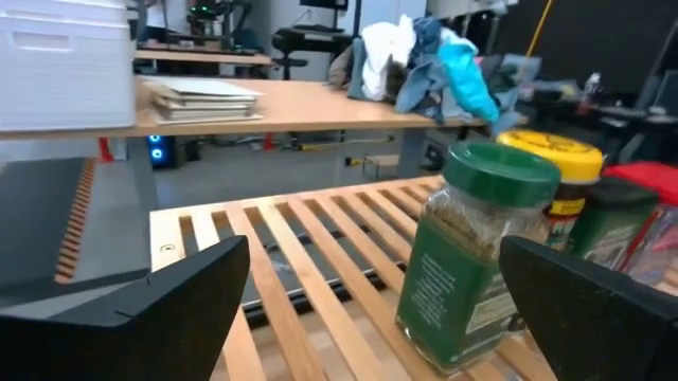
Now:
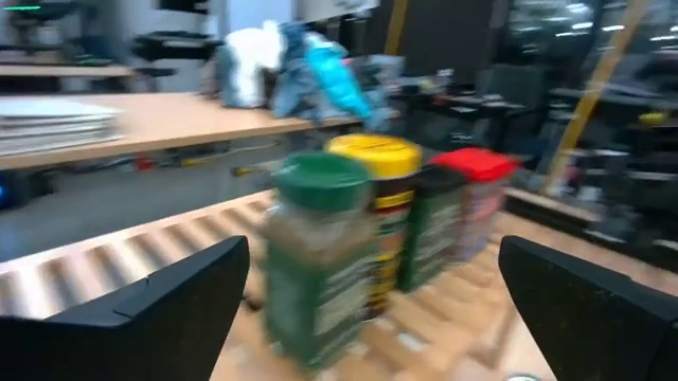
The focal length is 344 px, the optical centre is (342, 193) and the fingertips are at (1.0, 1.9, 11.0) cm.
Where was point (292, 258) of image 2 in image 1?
[458, 248]
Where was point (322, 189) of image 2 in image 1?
[507, 181]
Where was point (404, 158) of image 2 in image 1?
[591, 161]
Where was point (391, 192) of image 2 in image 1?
[564, 198]
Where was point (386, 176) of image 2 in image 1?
[566, 179]
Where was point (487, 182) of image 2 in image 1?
[674, 207]
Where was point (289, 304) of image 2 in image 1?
[438, 294]
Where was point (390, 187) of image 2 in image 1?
[563, 193]
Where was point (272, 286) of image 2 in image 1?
[418, 272]
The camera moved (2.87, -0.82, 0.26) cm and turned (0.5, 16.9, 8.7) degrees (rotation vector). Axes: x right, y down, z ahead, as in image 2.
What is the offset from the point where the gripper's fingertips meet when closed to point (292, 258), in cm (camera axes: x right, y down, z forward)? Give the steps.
In image 1: (458, 248)
Lens distortion: small
Corrected for the turn = (458, 248) rotated by (-0.5, -16.9, -8.7) degrees = (360, 238)
Parallax in x = 360 − 292 = 68 px
Pixels from centre = 360 − 342 = 18 px
Depth = (focal length × move right − pixels from centre × move ahead) ÷ parallax = (344 × 2.87 − 18 × 0.26) ÷ 68 = (987.28 − 4.68) ÷ 68 = 982.6 ÷ 68 = 14.5 cm
Right of the camera = (x − centre x) × depth ÷ focal length = (292 − 342) × 14.5 ÷ 344 = -2.1 cm
Down from the camera = (y − centre y) × depth ÷ focal length = (258 − 193) × 14.5 ÷ 344 = 2.7 cm
From the fingertips = (right, down, depth) − fingertips = (-2.1, 2.7, 14.5) − (1.0, 1.9, 11.0) = (-3.1, 0.8, 3.5) cm
Is that point where the fingertips would close? no
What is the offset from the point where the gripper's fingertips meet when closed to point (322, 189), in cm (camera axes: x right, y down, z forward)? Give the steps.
In image 1: (507, 181)
Lens distortion: small
Corrected for the turn = (507, 181) rotated by (-0.5, -16.9, -8.7) degrees = (392, 170)
Parallax in x = 392 − 322 = 70 px
Pixels from centre = 392 − 342 = 50 px
Depth = (focal length × move right − pixels from centre × move ahead) ÷ parallax = (344 × 2.87 − 50 × 0.26) ÷ 70 = (987.28 − 13) ÷ 70 = 974.28 ÷ 70 = 13.9 cm
Right of the camera = (x − centre x) × depth ÷ focal length = (322 − 342) × 13.9 ÷ 344 = -0.8 cm
Down from the camera = (y − centre y) × depth ÷ focal length = (189 − 193) × 13.9 ÷ 344 = -0.2 cm
From the fingertips = (right, down, depth) − fingertips = (-0.8, -0.2, 13.9) − (1.0, 1.9, 11.0) = (-1.8, -2.1, 2.9) cm
Is that point where the fingertips would close? no
